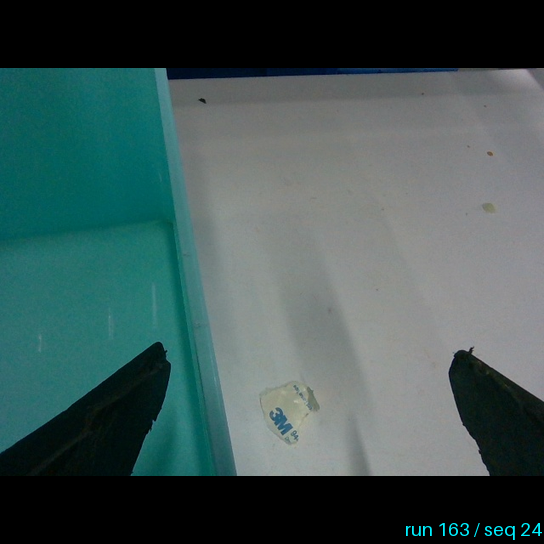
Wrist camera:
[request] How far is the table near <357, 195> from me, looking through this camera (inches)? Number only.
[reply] 9.6
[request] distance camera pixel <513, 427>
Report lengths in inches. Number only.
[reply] 3.0
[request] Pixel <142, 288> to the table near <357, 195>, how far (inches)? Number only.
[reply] 6.2
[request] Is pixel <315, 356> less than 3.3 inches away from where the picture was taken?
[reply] no
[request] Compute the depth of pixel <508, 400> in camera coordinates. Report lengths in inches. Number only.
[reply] 3.1
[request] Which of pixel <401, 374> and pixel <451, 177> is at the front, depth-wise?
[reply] pixel <401, 374>
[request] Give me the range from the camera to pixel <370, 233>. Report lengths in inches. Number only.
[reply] 9.0
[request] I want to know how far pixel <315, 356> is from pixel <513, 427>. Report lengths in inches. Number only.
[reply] 4.4
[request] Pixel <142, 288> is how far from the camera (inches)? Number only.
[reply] 7.3
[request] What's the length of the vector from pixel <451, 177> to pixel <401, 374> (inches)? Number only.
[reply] 6.6
